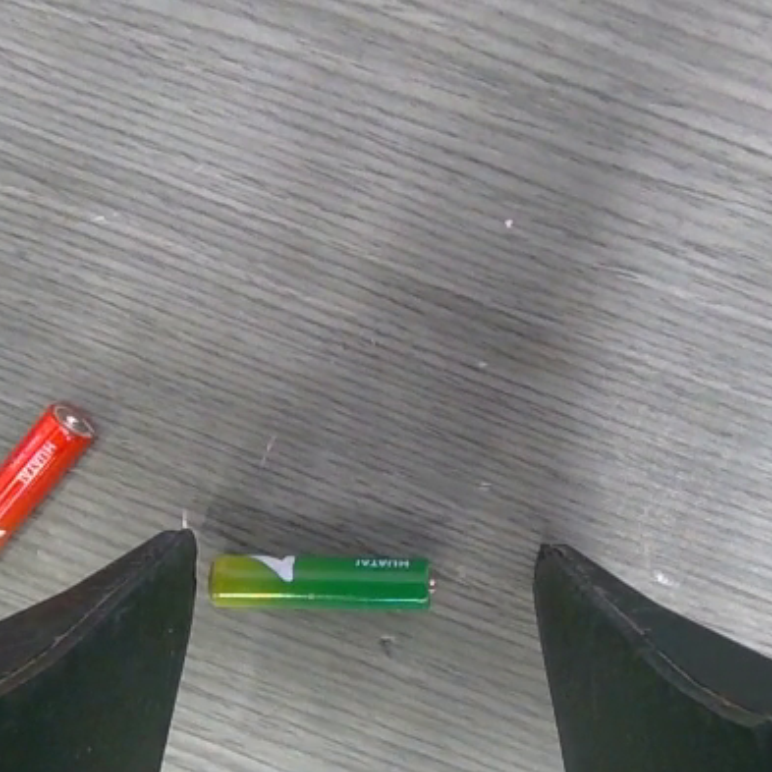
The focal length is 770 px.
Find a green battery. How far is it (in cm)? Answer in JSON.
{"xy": [354, 584], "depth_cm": 14.6}
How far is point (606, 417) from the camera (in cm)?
14.4
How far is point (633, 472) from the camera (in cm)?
14.6
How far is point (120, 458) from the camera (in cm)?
15.4
